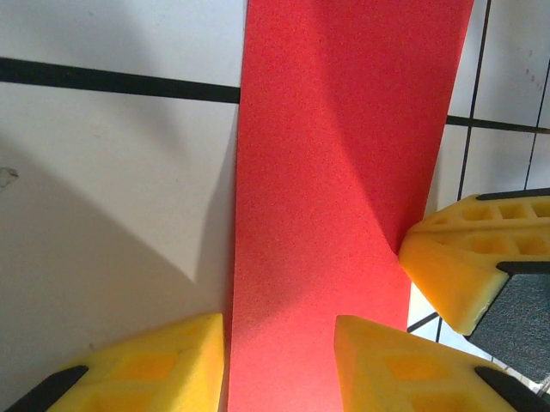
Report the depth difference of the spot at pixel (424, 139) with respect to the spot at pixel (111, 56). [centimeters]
7.4
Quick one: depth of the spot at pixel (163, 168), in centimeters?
7.6
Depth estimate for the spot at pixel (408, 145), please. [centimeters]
13.3
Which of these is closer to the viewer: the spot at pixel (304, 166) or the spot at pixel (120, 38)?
spot at pixel (120, 38)
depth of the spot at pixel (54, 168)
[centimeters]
6.3
